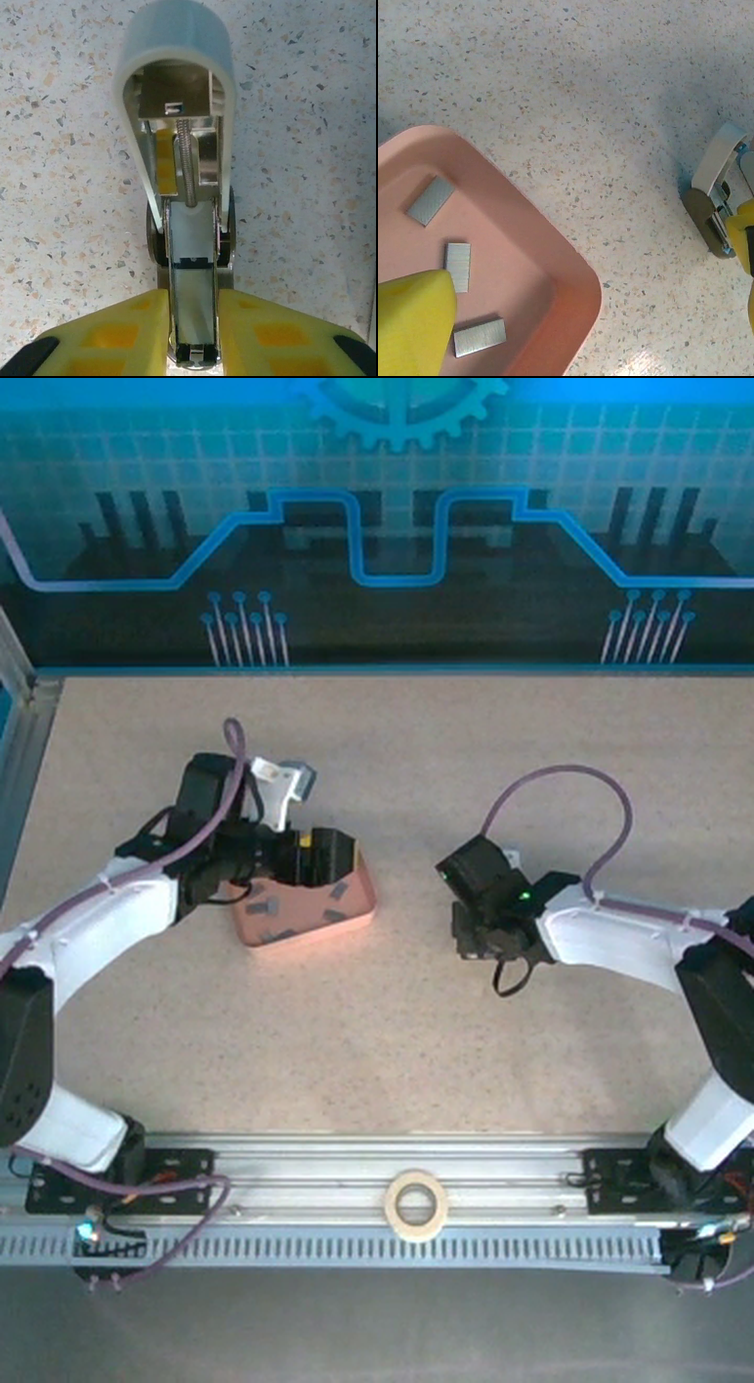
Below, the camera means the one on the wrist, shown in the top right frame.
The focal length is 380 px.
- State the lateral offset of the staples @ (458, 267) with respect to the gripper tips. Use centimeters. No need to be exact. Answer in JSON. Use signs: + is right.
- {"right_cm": -7}
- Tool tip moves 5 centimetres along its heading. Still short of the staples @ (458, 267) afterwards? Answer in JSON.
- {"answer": true}
